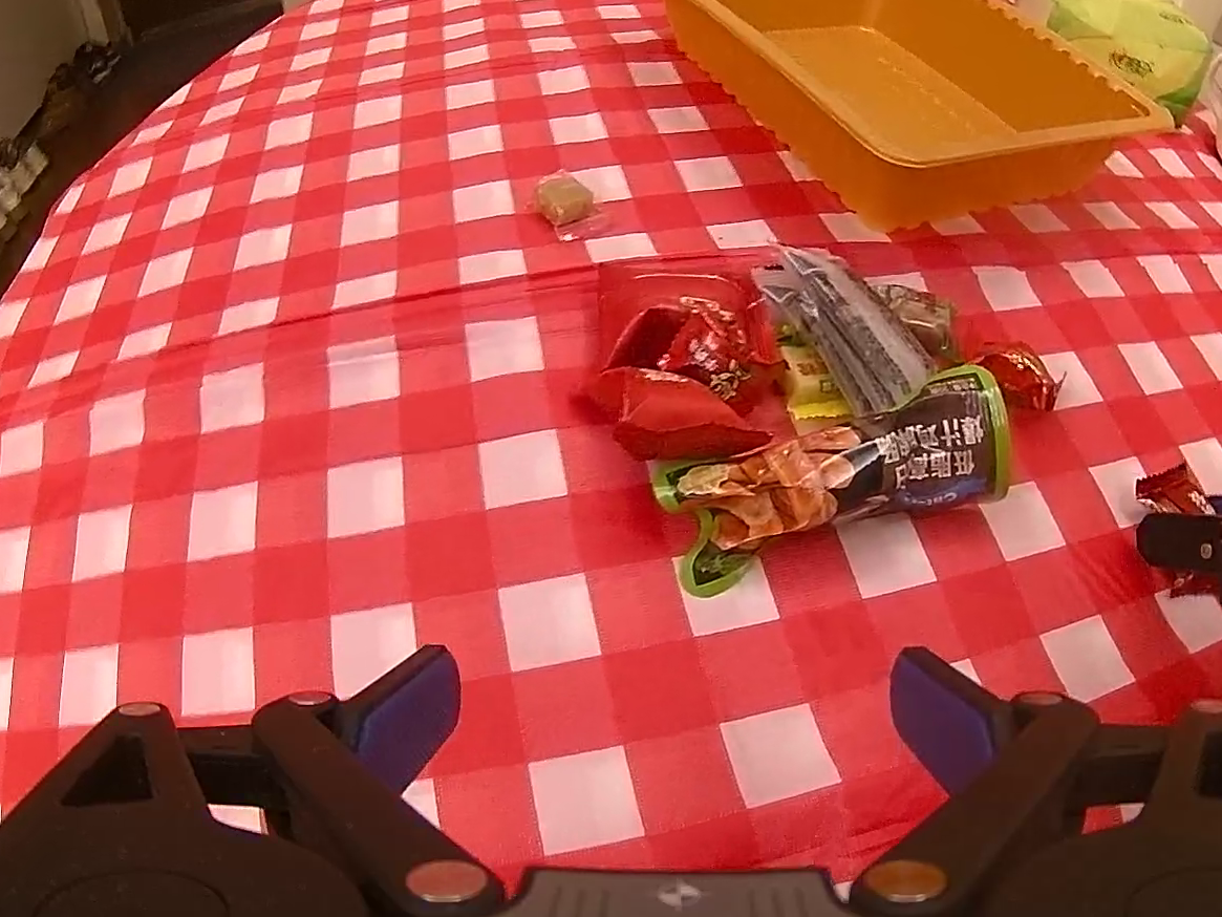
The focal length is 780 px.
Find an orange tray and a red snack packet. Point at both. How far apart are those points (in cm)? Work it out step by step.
Orange tray: at (921, 99), depth ≈ 43.6 cm
Red snack packet: at (665, 416), depth ≈ 23.5 cm
Difference across the image ≈ 26.6 cm
Depth difference = 43.6 − 23.5 = 20.1 cm
Distance = √(difference across the image² + depth difference²) = √(26.6² + 20.1²) = 33.3 cm
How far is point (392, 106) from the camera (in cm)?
40.4
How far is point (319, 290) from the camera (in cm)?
31.1
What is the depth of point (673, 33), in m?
0.437
